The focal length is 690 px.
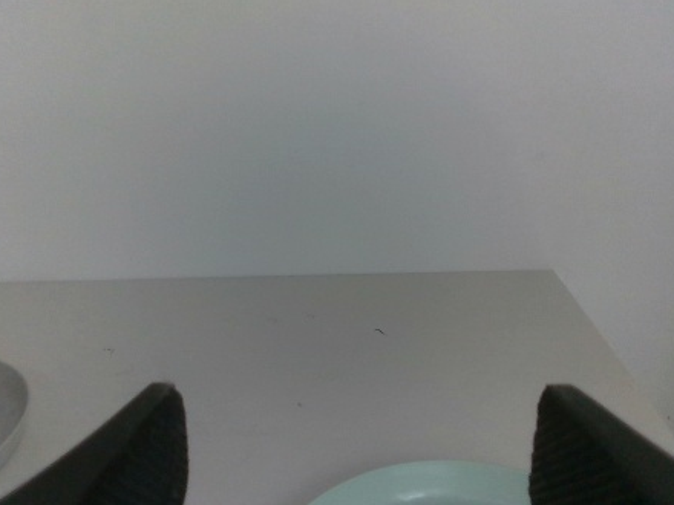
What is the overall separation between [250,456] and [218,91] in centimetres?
33.1

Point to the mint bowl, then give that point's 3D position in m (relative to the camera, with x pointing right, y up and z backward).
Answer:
(451,488), at (0.060, -0.124, -0.367)

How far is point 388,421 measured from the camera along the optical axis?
0.450 meters

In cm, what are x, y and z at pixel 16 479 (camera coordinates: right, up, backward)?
(-18.3, -13.0, -39.7)

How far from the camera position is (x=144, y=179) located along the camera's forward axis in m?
0.642

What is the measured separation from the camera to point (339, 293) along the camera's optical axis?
0.630 meters

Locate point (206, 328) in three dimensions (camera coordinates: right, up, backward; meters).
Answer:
(-0.108, -0.062, -0.570)

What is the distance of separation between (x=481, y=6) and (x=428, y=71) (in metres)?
0.067

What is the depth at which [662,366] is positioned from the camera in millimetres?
710

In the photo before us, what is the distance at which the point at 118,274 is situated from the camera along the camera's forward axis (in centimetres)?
67.7

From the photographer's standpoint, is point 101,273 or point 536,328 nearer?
point 536,328

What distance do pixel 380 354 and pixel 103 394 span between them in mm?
202

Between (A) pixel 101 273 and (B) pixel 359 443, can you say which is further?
(A) pixel 101 273

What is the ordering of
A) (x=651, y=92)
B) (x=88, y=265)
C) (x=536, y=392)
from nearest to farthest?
(x=536, y=392), (x=651, y=92), (x=88, y=265)

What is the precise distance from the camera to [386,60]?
0.600 meters

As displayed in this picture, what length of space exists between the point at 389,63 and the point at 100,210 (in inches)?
11.88

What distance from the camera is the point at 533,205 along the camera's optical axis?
2.132ft

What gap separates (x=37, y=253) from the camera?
0.670 meters
